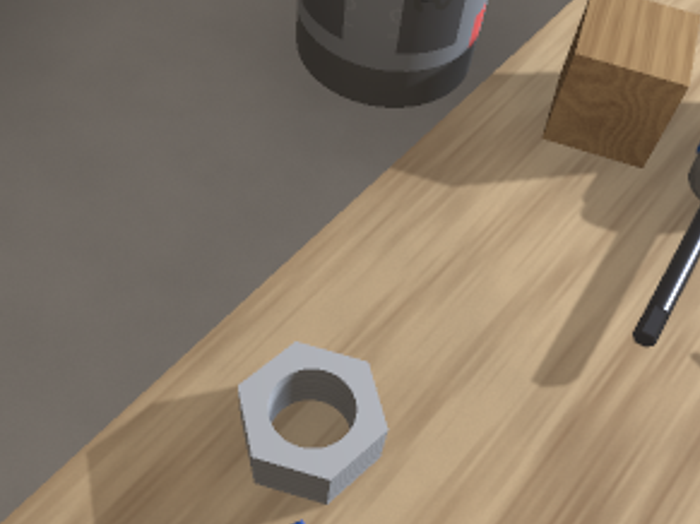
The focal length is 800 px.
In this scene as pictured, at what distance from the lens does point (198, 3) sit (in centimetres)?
29.4

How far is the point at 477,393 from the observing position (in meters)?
0.210

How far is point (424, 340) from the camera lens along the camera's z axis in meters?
0.219

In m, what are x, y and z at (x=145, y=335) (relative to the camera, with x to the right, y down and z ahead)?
(-0.055, 0.020, 0.213)

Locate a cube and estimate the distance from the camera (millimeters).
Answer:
(621, 78), 242 millimeters

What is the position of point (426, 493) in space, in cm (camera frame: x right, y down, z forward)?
(1.9, 5.8, 19.2)

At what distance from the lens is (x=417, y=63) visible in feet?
0.847

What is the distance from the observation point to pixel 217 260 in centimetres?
23.0

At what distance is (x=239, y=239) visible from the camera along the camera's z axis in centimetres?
23.5

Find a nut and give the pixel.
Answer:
(316, 385)

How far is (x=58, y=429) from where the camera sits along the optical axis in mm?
196

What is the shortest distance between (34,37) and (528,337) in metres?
0.188

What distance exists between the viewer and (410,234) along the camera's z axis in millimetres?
240
